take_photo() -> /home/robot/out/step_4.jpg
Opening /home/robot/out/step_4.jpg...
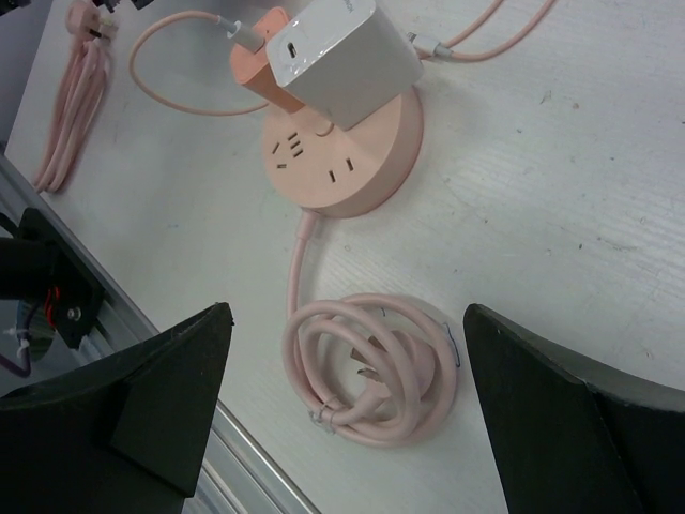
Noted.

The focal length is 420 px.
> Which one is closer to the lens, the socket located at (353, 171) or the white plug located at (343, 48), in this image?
The white plug
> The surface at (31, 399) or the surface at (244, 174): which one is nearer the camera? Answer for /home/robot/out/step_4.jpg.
The surface at (31, 399)
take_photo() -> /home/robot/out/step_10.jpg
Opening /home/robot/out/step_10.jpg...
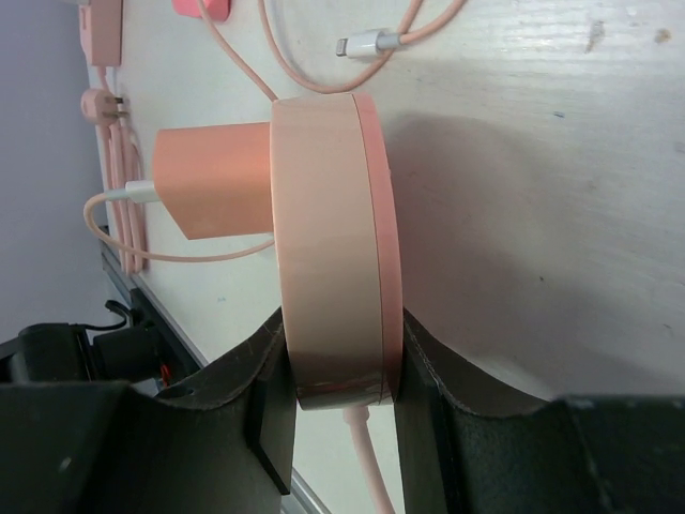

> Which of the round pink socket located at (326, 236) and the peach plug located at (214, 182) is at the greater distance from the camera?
The peach plug
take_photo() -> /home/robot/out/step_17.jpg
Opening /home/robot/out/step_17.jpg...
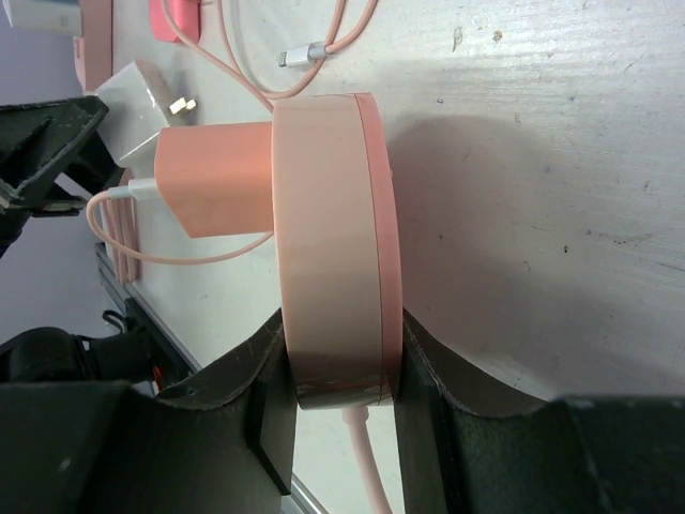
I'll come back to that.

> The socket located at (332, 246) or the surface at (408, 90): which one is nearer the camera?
The socket located at (332, 246)
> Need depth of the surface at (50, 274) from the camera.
26 in
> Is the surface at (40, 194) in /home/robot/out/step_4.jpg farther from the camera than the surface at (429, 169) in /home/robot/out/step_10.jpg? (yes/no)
Yes
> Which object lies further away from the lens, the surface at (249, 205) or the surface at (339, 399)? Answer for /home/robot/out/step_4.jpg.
The surface at (249, 205)
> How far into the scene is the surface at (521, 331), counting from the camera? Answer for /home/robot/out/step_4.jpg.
5 in
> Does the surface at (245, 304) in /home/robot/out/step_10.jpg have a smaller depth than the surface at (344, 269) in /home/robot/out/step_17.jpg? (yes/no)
No
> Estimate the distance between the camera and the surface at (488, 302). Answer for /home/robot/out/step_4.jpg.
8 in
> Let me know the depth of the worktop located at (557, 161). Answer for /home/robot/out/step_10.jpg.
5 in
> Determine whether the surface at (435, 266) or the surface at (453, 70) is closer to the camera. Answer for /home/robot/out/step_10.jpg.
The surface at (453, 70)
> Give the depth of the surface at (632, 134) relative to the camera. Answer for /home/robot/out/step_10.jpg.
4 in
